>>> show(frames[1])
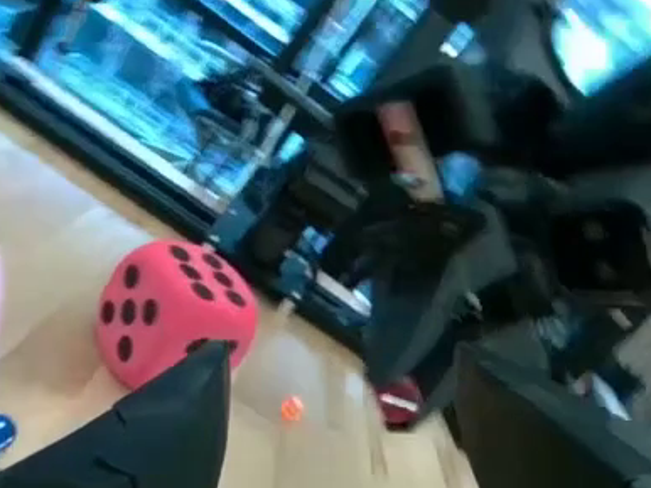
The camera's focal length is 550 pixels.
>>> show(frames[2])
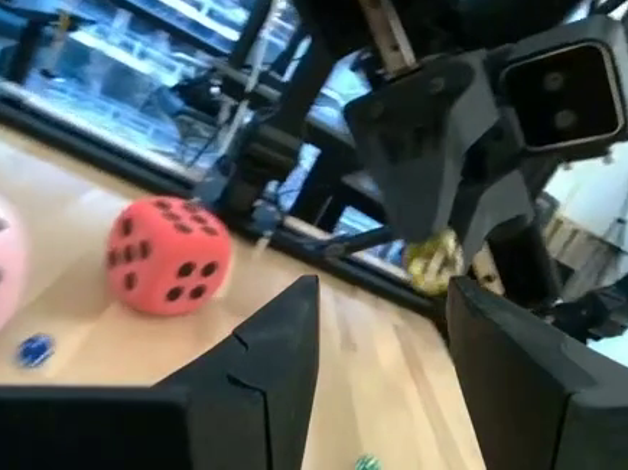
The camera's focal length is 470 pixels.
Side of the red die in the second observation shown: left.
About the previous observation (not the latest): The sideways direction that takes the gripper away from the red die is right.
